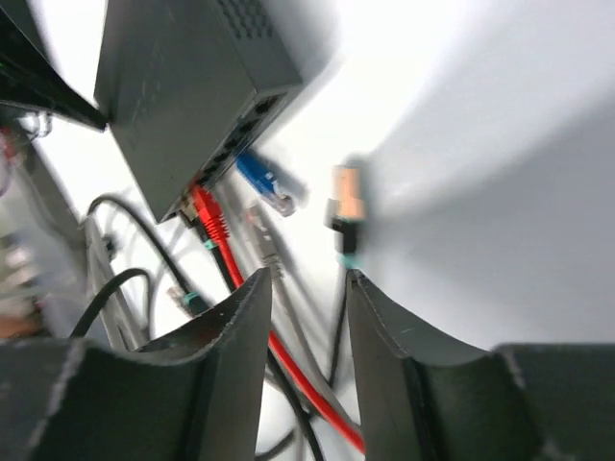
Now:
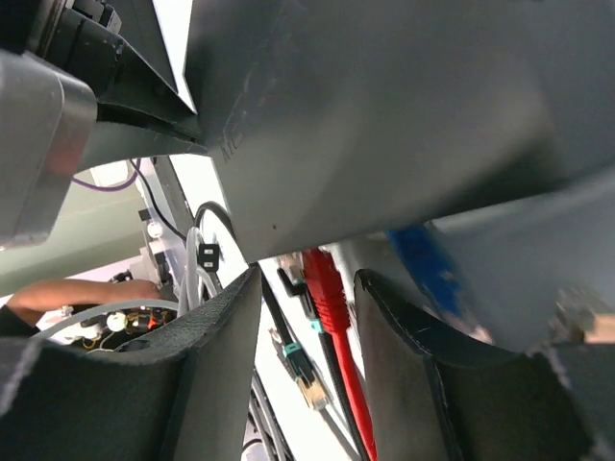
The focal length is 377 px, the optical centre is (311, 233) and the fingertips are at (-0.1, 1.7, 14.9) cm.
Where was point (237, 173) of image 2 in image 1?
[143, 154]
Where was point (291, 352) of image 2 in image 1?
[192, 299]
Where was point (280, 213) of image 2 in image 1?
[176, 165]
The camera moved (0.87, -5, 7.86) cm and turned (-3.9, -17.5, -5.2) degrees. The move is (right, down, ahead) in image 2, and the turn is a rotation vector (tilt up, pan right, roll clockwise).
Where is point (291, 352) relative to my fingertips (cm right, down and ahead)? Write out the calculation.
Same point in image 1: (192, 299)
Lens distortion: small
With the camera's turn undone = (192, 299) rotated by (3.9, 17.5, 5.2) degrees = (307, 265)
Parallax in y = 265 - 352 = -87 px
Pixels from centre = 265 - 233 = 32 px
Depth = (focal length × move down - pixels from centre × move ahead) / parallax = (377 × (-5) - 32 × 7.86) / (-87) = (-1885 - 251.52) / (-87) = -2136.52 / (-87) = 24.6 cm
Right of the camera = (x - centre x) × depth / focal length = (291 - 311) × 24.6 / 377 = -1.3 cm
Down from the camera = (y - centre y) × depth / focal length = (352 - 233) × 24.6 / 377 = 7.8 cm
From the fingertips = (right, down, depth) - fingertips = (-1.3, 7.8, 24.6) - (-0.1, 1.7, 14.9) = (-1.2, 6.1, 9.7) cm
Between the fingers? no
